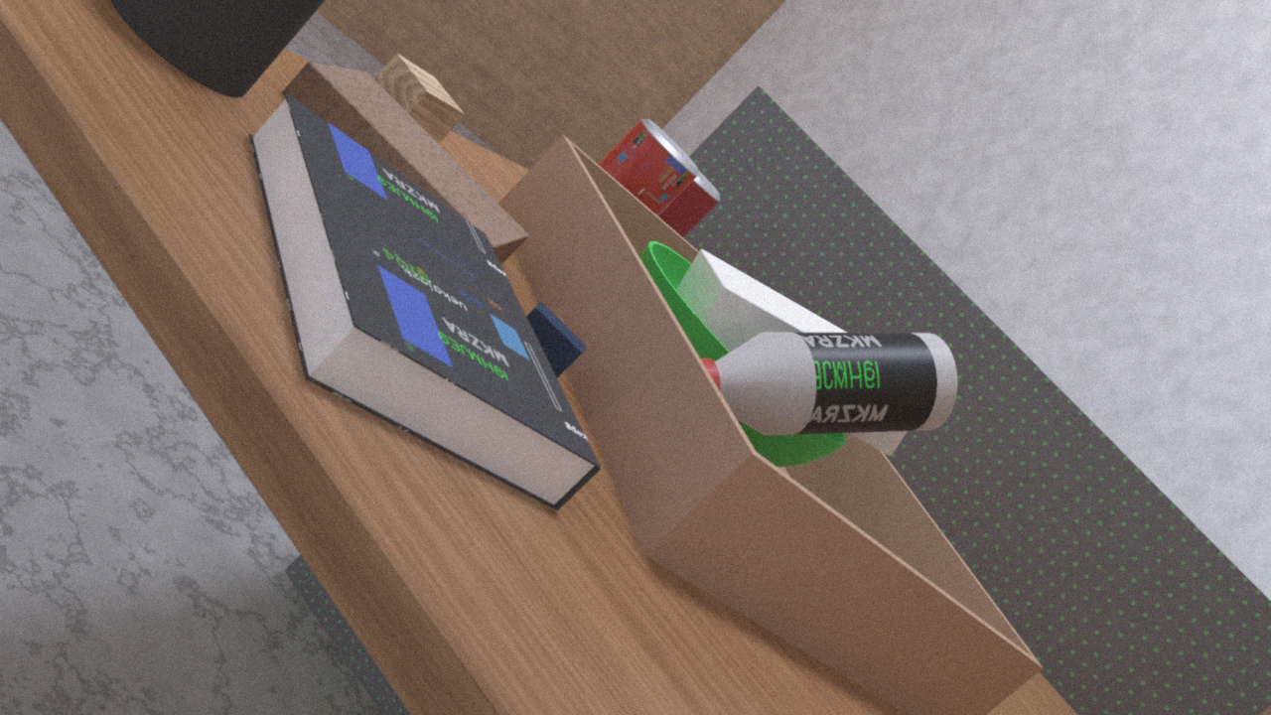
[request] How far from the camera would you say pixel (125,231) is? A rough figure will do.
[reply] Depth: 45 cm.
[request] How far from the camera would you say the book at (411,311) is? A rough figure will do.
[reply] Depth: 50 cm.
[request] How far from the camera would you say the box at (402,146) is? A rough figure will do.
[reply] Depth: 71 cm.
[request] How far from the camera would you say the bottle at (838,382) is? A rough figure will do.
[reply] Depth: 68 cm.
[request] How far from the camera would you say pixel (1255,327) is? A rough figure will do.
[reply] Depth: 286 cm.
[request] How far from the camera would you say pixel (902,455) is? A rough figure will do.
[reply] Depth: 124 cm.
[request] Can you measure the book at (411,311) to the box at (402,146)? A rough figure will do.
[reply] Looks like 24 cm.
[request] please estimate depth for pixel (541,128)
A rough figure will do.
[reply] That's 464 cm.
